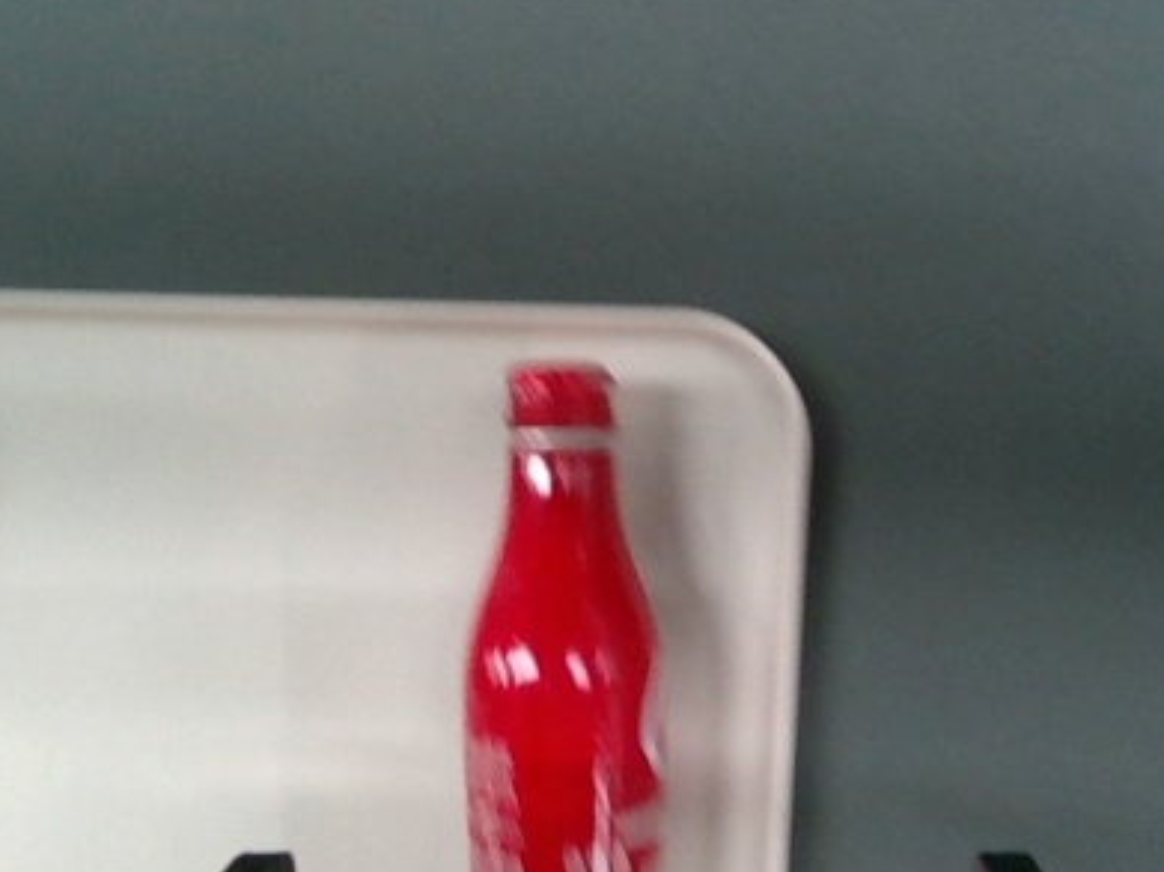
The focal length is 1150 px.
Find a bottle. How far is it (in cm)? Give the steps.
Position in the image: (567, 748)
Endpoints: (465, 734), (653, 732)
Span in the image = √((653 − 465)² + (734 − 732)²) = 188 px
Real span ≈ 4.8 cm
Distance = focal length × real span / span in the image = 1150 × 4.8 / 188 = 29.4 cm
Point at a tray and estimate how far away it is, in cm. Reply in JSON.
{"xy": [177, 659], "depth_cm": 35.1}
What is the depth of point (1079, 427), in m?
0.318
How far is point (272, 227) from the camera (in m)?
0.349
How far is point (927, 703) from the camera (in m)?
0.323
